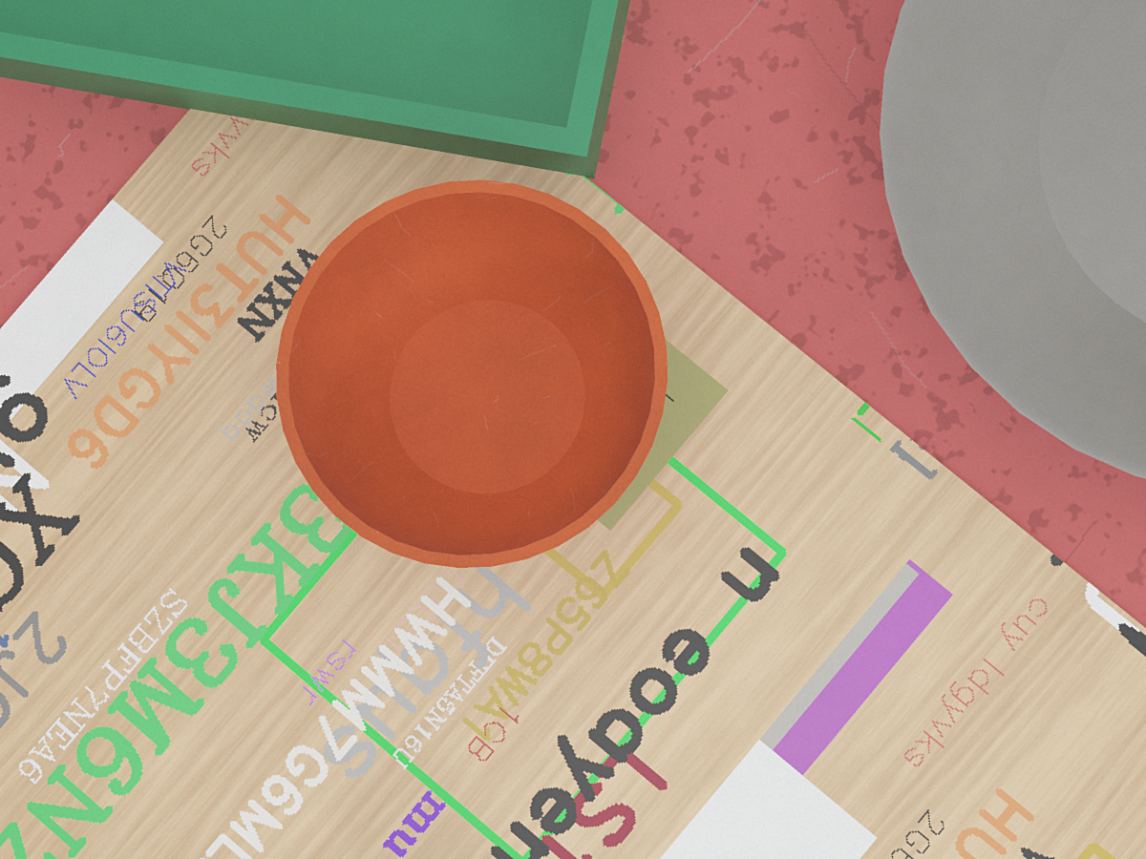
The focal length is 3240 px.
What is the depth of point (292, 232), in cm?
80.9
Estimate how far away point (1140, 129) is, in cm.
79.0
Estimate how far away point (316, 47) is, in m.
0.81
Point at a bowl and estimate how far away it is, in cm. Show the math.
Location: (472, 373)
Edges: (324, 504), (618, 244)
Size in pixels = √((618 − 324)² + (504 − 244)²) = 392 px
Actual size ≈ 9.2 cm
Distance = focal length × actual size ÷ size in pixels = 3240 × 9.2 ÷ 392 = 76.0 cm
